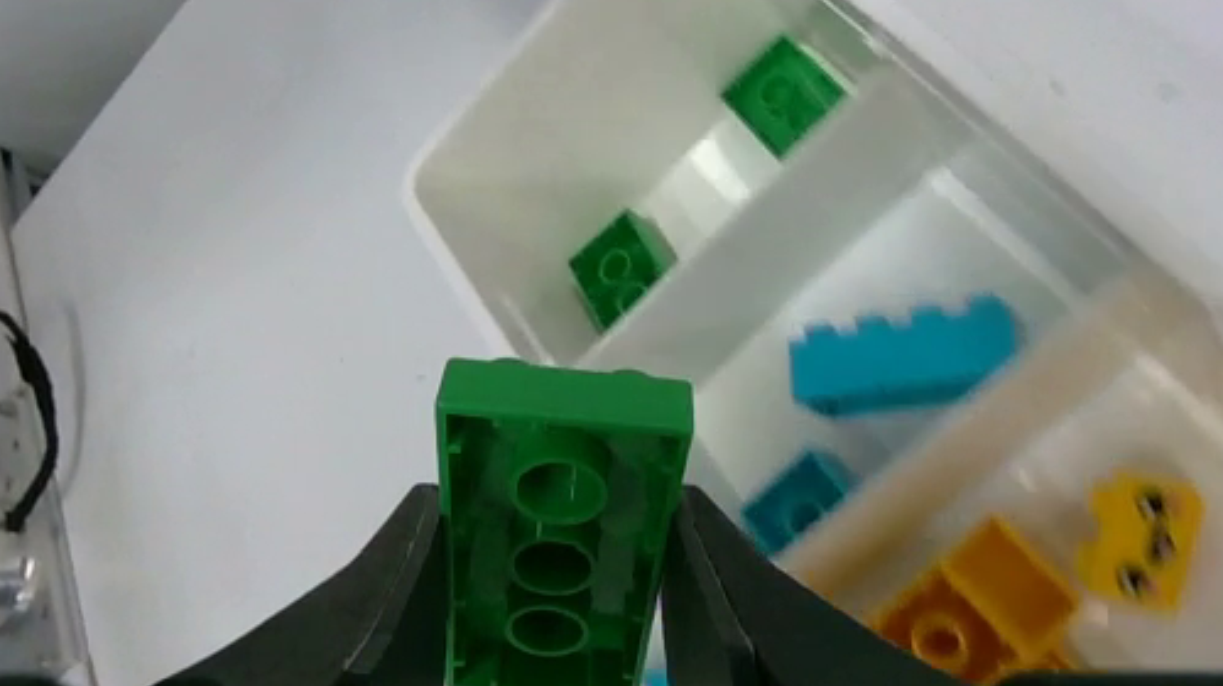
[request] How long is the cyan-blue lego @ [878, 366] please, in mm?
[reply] 64
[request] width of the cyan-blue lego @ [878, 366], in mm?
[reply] 24
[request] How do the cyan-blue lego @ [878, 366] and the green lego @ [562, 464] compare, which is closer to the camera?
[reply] green lego
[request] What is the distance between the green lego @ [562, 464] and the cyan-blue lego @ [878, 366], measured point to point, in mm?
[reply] 174
